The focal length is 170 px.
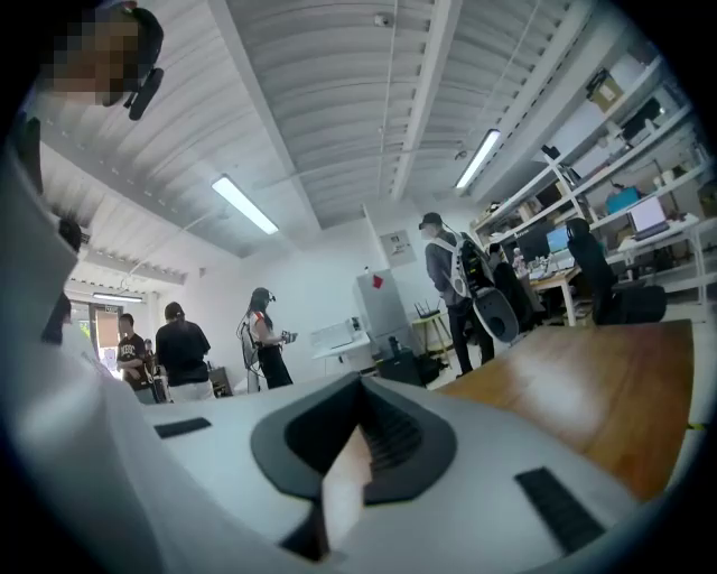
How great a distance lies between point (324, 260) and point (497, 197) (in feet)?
13.345

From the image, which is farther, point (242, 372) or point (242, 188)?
point (242, 372)

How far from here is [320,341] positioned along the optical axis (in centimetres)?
203.4

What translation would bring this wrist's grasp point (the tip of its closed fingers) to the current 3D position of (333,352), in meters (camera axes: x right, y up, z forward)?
(-0.239, -0.627, 1.515)

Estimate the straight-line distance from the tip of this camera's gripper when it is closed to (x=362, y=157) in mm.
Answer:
2229

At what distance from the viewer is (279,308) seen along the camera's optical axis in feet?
9.150

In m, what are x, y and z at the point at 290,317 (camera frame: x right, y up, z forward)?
(-1.149, -0.564, 2.757)

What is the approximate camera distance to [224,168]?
135.4 centimetres

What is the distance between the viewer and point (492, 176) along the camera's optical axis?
241.4 cm

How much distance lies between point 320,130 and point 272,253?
2257mm

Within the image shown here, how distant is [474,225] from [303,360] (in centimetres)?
402.3

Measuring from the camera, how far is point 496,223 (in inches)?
108.13

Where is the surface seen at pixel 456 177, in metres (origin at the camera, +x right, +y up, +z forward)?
(1.982, 2.155, 2.779)

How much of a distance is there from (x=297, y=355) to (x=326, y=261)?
169.6 centimetres

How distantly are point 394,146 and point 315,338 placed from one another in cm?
277.5

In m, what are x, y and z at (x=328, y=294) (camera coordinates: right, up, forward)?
(-0.488, -0.157, 2.813)

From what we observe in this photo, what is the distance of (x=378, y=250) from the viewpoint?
9.521 feet

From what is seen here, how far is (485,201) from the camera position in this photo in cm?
305.9

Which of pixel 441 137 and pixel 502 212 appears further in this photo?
pixel 502 212

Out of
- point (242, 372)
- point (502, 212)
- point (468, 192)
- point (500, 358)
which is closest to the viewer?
point (500, 358)

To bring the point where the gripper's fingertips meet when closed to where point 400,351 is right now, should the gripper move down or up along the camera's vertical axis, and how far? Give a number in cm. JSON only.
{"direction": "down", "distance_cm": 69.1}

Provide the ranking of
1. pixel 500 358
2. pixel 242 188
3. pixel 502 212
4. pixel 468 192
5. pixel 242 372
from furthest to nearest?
pixel 468 192 → pixel 242 372 → pixel 502 212 → pixel 242 188 → pixel 500 358

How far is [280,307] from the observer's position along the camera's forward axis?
2.793 m

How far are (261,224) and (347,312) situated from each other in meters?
1.836

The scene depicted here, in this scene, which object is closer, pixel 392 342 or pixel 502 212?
pixel 392 342

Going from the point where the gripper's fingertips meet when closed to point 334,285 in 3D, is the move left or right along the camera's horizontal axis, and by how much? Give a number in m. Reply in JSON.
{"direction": "left", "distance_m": 0.389}

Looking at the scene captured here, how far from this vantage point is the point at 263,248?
3009mm
